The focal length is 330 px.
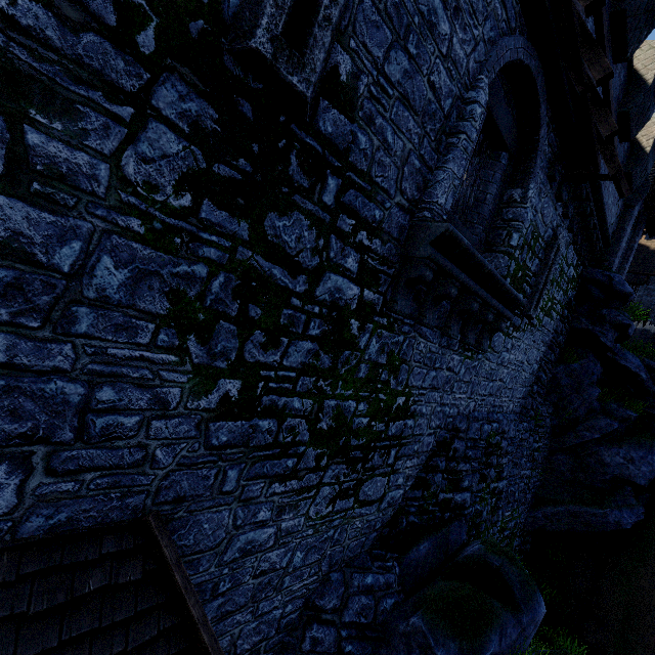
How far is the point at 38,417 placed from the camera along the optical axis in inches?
96.7

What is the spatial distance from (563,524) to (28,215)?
18215 millimetres

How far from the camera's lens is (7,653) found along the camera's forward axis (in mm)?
2383

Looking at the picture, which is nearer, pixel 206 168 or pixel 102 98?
pixel 102 98

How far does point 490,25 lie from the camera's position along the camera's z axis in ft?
15.8

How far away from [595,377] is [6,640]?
703 inches

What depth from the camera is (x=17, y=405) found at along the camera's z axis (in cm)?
236

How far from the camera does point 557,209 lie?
8836mm

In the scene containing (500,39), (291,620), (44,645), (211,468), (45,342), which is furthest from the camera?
(291,620)

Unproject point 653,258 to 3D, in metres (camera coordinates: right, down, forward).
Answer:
(22.69, -4.81, 22.80)

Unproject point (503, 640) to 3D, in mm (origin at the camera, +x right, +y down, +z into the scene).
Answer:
(3119, 5557, 5820)

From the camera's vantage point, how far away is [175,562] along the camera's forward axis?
10.7ft

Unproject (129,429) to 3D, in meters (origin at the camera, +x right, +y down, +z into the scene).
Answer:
(-1.77, 0.91, 2.92)

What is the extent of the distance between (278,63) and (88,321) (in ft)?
8.66

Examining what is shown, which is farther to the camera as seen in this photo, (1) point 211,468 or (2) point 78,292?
(1) point 211,468

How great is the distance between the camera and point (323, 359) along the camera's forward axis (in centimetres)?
435

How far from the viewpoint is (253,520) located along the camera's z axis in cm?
427

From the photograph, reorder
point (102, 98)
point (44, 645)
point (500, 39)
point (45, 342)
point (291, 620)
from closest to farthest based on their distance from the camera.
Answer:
point (102, 98)
point (45, 342)
point (44, 645)
point (500, 39)
point (291, 620)

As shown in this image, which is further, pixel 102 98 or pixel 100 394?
pixel 100 394

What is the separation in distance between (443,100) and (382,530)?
25.6 ft

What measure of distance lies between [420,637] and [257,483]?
4.20 m

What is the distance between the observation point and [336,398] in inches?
186

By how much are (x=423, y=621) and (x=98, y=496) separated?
18.7ft
